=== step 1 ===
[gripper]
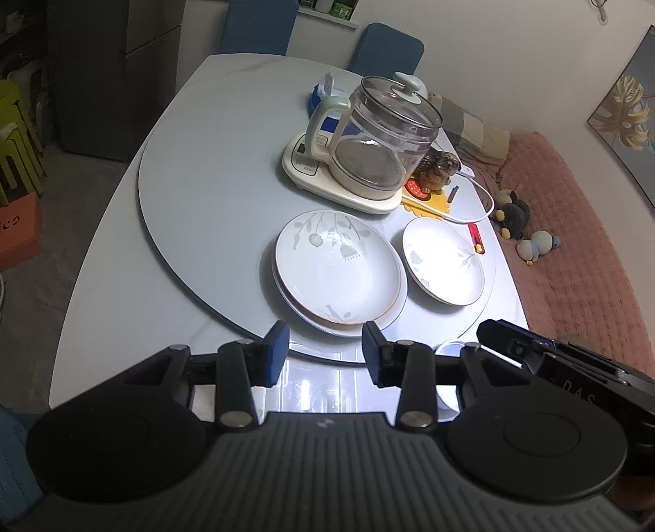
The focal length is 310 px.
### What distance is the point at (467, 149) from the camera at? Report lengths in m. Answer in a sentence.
I'd estimate 1.701 m.

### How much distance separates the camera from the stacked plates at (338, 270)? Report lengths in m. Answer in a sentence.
The camera is 0.444 m from the stacked plates at (338, 270).

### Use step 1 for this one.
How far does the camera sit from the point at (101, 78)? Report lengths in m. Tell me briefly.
About 0.943 m from the camera.

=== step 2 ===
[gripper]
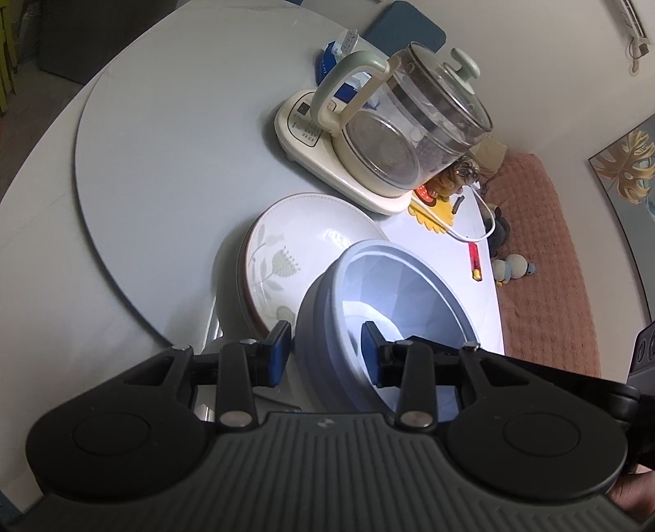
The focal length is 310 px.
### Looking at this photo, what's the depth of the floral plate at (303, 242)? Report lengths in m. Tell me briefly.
About 0.320 m.

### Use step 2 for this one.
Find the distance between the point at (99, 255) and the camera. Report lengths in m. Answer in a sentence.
The point at (99, 255) sits about 0.229 m away.

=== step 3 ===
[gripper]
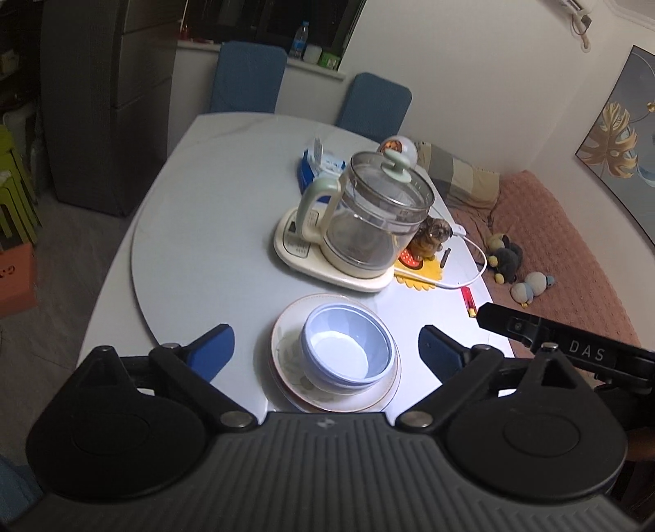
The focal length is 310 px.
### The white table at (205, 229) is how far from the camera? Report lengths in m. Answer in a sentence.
Its depth is about 0.555 m.

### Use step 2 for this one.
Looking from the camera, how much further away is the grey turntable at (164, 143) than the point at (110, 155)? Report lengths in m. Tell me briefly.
Just about 0.045 m.

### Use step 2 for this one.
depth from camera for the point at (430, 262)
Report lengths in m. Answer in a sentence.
I'd estimate 0.483 m.

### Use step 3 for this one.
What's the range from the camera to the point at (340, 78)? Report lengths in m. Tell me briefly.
Estimated at 1.502 m.

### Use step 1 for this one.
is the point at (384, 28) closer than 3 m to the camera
yes

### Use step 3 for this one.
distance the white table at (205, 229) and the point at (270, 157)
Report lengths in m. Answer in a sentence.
My estimate is 0.350 m.

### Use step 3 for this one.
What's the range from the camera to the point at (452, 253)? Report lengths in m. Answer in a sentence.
The point at (452, 253) sits about 0.769 m away.

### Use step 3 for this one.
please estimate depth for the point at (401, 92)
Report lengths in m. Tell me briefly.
1.540 m.

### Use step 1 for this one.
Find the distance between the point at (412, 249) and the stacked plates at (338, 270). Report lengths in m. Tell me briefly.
approx 0.174 m

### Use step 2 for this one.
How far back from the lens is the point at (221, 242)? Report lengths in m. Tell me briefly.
Estimated at 0.303 m.

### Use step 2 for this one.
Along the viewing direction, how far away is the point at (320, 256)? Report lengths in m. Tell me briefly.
Approximately 0.328 m.

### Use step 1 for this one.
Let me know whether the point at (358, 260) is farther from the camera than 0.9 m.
no

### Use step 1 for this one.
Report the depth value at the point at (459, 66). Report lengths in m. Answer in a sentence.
It's 1.479 m away.

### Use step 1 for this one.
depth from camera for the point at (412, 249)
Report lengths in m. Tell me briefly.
Approximately 0.543 m.

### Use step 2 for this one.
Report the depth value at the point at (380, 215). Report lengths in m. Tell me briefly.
Close to 0.458 m.

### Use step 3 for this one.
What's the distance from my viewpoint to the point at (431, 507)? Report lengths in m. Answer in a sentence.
I'd say 0.035 m.

